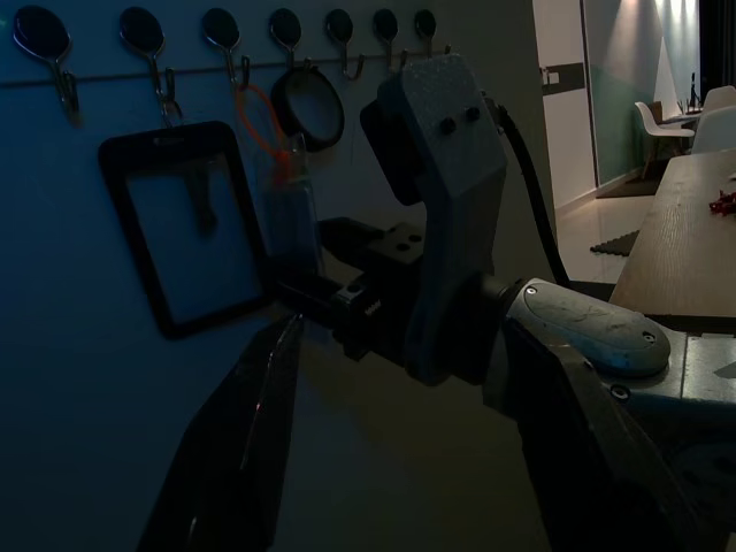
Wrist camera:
The surface at (255, 280) is how far from the camera? -> ~25.5 centimeters.
Distance of the surface at (178, 452) from the lens? -> ~7.0 centimeters.
Please determine whether the surface at (439, 255) is closer to the camera than the surface at (12, 292). Yes or no? -> Yes.
The surface at (120, 29) vs the surface at (234, 398), which is nearer the lens? -> The surface at (234, 398).
So how far away from us is the surface at (347, 55) in this picture? -> ~30.1 centimeters.
